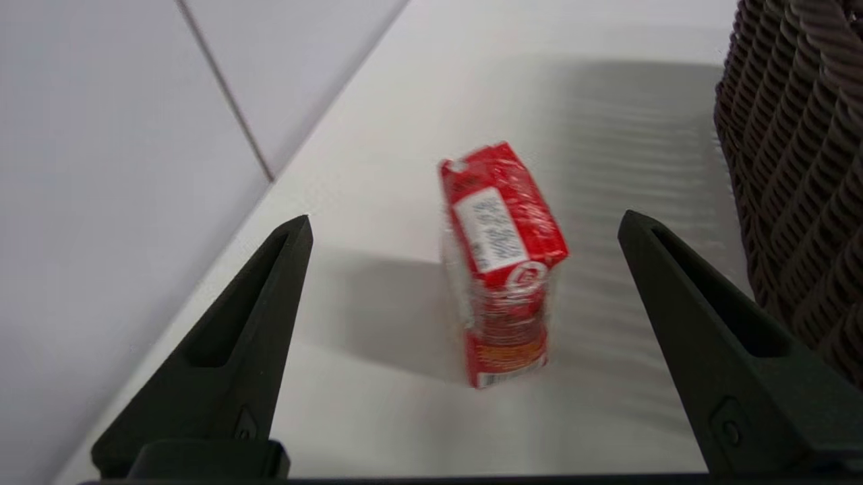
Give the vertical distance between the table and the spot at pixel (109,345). 2.0cm
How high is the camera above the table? 18.9cm
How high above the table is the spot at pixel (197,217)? 2.8cm
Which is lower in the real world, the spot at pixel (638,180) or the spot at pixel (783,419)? The spot at pixel (638,180)
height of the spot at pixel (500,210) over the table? 9.4cm
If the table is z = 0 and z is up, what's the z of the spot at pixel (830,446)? 11.7cm
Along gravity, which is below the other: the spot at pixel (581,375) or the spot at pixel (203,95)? The spot at pixel (581,375)
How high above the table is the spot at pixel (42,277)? 6.5cm
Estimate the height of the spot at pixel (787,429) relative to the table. 11.5cm
